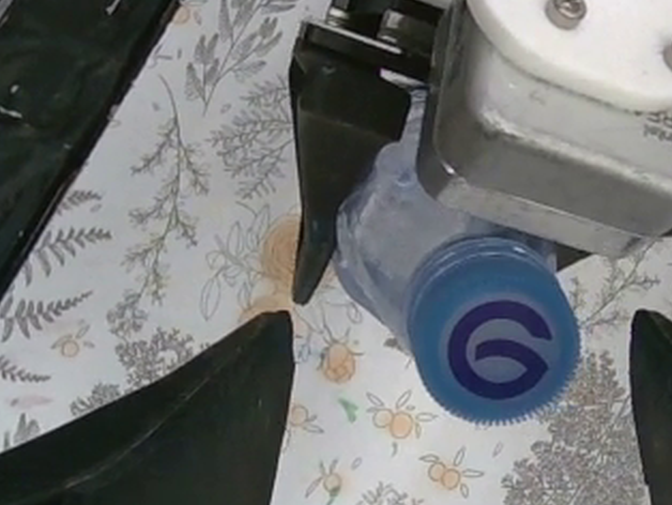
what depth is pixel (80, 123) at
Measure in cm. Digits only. 43.8
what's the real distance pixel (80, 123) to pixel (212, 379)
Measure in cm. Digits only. 35.2
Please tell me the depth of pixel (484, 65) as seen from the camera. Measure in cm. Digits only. 11.5
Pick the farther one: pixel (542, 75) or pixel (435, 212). pixel (435, 212)
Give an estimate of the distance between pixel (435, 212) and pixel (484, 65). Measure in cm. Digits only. 6.8
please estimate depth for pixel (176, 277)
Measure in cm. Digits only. 42.7
